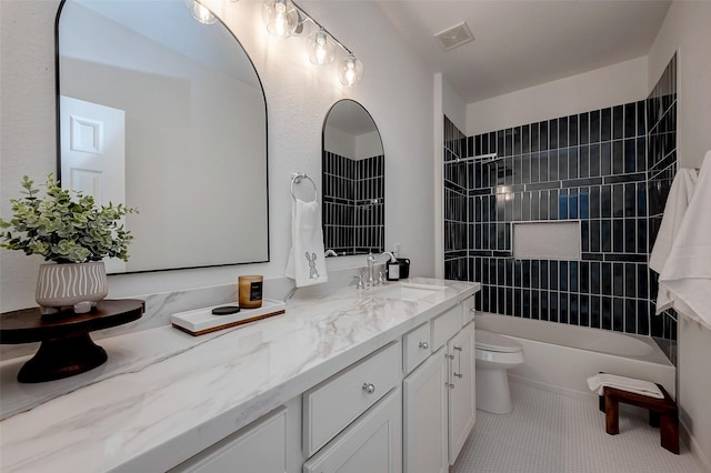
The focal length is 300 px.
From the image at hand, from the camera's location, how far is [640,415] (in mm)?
1965

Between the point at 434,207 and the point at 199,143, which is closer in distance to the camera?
the point at 199,143

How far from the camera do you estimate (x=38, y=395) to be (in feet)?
1.64

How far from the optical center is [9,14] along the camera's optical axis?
0.66 metres

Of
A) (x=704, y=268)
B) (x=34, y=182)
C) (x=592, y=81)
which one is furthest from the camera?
(x=592, y=81)

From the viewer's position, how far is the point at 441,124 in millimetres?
2641

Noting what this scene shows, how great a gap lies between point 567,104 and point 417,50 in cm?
154

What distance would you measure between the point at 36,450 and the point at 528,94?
3709 millimetres

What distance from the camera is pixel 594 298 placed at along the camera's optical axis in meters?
2.62

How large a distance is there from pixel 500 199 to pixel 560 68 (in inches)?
47.8

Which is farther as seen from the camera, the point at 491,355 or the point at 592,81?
the point at 592,81

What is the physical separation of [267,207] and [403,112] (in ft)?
4.71

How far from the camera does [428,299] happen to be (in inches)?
51.6

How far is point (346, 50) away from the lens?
158cm

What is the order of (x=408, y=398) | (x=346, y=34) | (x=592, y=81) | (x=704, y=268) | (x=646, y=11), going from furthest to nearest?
1. (x=592, y=81)
2. (x=646, y=11)
3. (x=346, y=34)
4. (x=704, y=268)
5. (x=408, y=398)

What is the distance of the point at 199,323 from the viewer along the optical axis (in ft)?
2.65

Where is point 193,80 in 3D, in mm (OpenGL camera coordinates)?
(-544, 525, -1012)

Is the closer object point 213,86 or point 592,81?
point 213,86

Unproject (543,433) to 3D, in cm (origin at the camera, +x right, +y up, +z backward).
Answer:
(114, -119, -182)

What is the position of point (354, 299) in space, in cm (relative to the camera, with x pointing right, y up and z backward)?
(0, -28, -133)

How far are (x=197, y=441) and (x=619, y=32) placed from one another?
325 cm

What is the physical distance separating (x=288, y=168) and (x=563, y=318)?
2809 mm

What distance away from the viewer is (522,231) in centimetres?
295
